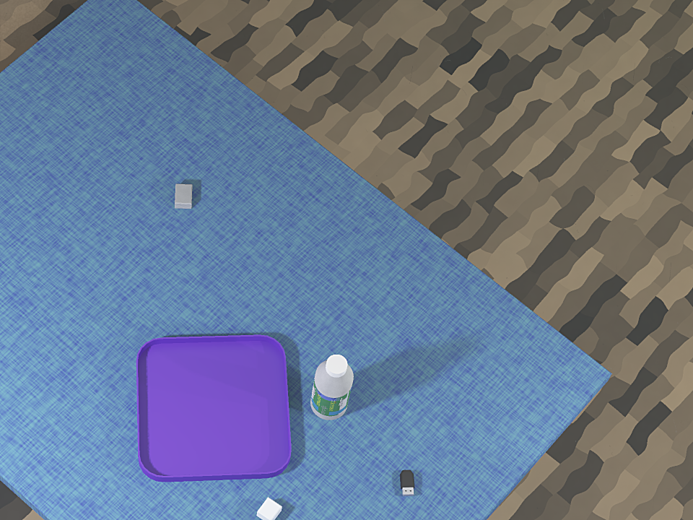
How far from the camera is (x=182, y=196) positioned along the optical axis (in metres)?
2.736

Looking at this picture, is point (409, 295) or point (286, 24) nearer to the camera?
point (409, 295)

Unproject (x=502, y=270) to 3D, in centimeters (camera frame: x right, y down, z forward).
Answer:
(33.0, 2.2, 371.5)

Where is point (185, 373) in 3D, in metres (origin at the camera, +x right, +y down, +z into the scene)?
(-0.240, 0.169, 2.614)

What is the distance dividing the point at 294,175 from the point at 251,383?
0.368 metres

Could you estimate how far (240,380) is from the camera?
2.616 m

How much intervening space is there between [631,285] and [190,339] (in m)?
1.382

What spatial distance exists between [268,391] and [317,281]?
7.96 inches

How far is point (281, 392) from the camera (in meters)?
2.614

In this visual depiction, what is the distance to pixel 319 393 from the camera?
8.319ft

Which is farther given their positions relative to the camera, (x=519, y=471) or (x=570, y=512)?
(x=570, y=512)

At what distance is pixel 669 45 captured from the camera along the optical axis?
13.203 ft

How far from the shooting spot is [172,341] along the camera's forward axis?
262.9cm

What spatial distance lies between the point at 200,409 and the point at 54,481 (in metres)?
0.235

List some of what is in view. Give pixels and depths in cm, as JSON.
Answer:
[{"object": "plug", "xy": [407, 482], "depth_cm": 255.6}, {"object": "tray", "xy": [212, 408], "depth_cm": 259.2}]

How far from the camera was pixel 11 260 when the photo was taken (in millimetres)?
2678

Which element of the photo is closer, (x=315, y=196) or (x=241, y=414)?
(x=241, y=414)

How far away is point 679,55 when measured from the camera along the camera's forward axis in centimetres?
401.4
